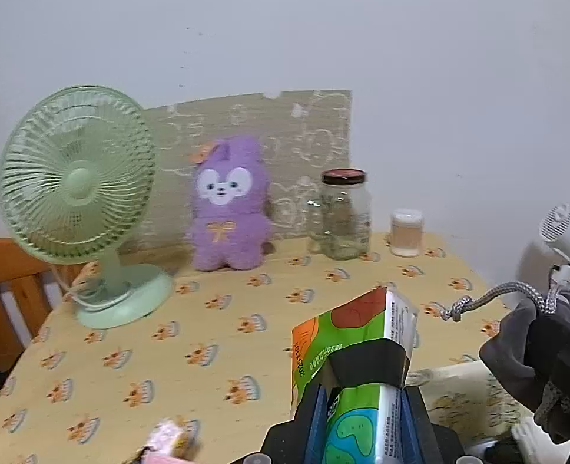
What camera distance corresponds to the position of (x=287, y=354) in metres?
0.377

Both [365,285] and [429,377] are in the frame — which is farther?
[365,285]

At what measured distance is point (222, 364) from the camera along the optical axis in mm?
372

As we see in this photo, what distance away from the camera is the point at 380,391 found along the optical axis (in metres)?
0.099

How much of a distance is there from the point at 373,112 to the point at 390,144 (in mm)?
70

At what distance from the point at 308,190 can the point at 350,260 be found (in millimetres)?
164

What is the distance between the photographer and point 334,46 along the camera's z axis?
58.6 cm

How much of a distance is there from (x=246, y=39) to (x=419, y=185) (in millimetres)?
429

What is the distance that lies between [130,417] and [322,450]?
0.295 m

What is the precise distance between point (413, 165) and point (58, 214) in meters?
0.596

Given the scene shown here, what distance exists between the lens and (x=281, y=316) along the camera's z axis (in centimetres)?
44.8

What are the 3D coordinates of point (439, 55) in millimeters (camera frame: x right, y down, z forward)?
(268, -351, 589)

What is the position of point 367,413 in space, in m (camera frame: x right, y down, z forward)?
(0.023, 0.052, 0.094)

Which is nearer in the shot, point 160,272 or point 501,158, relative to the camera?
point 160,272

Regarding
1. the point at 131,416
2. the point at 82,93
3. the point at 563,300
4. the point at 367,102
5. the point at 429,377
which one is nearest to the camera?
the point at 563,300

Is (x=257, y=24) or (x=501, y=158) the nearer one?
(x=257, y=24)

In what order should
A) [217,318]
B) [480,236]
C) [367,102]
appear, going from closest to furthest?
1. [217,318]
2. [367,102]
3. [480,236]

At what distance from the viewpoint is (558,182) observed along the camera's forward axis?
2.210 ft

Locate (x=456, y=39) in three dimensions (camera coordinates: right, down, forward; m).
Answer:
(0.299, -0.390, 0.576)

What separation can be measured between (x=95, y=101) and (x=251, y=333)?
1.105ft

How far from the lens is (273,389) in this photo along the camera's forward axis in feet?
1.078

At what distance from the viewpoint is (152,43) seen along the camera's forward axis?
56.4 centimetres

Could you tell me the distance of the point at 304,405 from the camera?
0.098 metres
